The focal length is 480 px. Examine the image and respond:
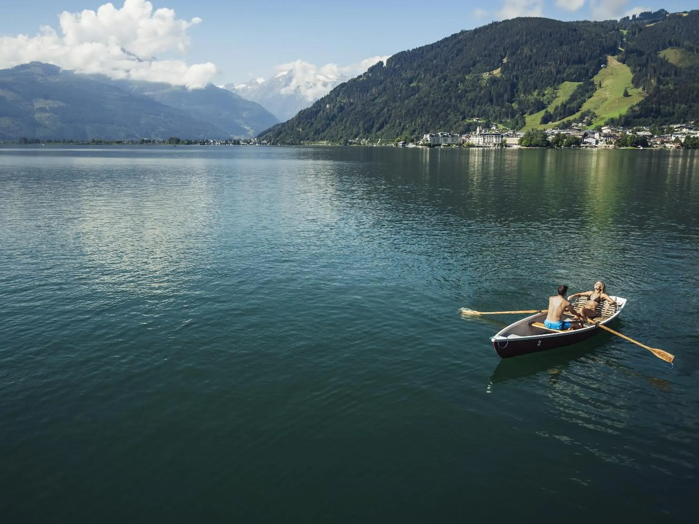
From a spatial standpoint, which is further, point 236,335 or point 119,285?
point 119,285

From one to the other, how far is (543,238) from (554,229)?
7.05 metres

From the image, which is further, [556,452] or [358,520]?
[556,452]

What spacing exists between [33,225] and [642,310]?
79.8 m

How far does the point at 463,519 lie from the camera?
751 inches

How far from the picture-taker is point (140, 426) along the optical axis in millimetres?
24675

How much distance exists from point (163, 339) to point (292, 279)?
53.4ft

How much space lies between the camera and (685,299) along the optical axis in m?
42.1

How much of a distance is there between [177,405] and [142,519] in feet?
26.2

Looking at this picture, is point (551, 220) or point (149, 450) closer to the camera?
point (149, 450)

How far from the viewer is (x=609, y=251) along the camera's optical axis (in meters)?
58.5

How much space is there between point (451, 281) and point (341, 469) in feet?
94.7

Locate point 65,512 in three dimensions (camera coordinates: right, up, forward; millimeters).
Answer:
(-11464, -10125, 19319)

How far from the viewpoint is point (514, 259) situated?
54.7m

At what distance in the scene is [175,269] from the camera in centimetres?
5102

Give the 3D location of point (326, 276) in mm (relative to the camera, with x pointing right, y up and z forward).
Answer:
(-2324, -1494, 49515)

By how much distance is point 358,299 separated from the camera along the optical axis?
42.7 m

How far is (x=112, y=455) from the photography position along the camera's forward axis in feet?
73.9

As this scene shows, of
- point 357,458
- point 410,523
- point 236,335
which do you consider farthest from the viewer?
point 236,335

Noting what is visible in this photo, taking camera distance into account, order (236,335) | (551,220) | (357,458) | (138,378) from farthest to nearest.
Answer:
(551,220) > (236,335) > (138,378) > (357,458)

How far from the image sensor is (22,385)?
28.4m

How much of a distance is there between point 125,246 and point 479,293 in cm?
4349

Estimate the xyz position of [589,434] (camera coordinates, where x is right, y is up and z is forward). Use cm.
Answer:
(1232, -885, 2433)
